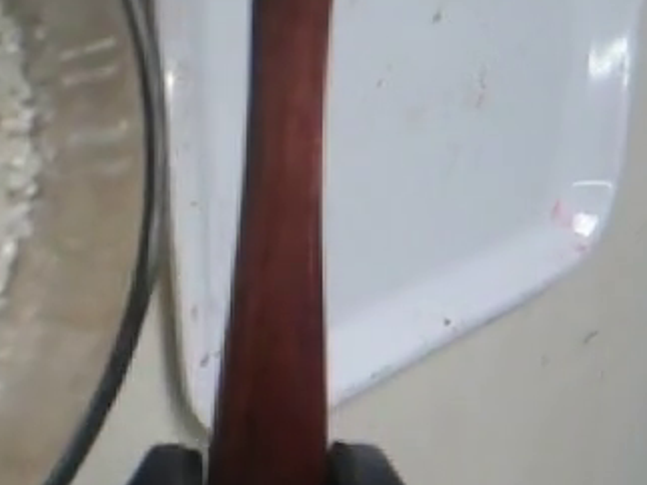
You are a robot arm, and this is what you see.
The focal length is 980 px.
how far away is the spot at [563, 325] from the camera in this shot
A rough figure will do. The spot at [563, 325] appears at a camera distance of 39 centimeters.
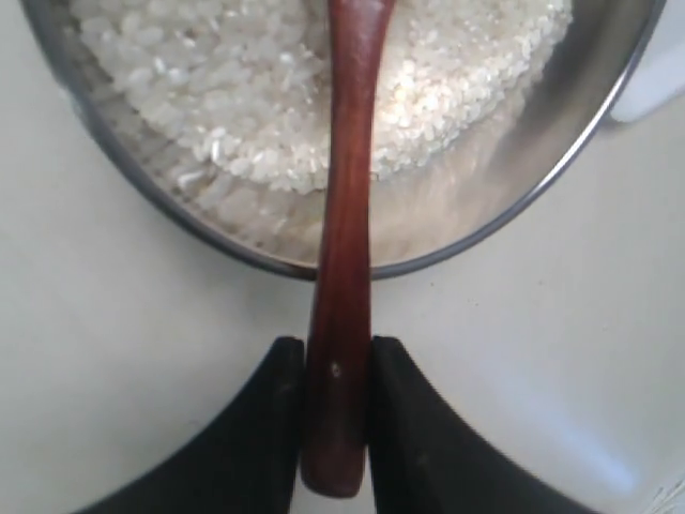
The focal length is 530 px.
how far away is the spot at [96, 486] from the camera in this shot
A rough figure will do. The spot at [96, 486] appears at a camera distance of 19 centimeters.
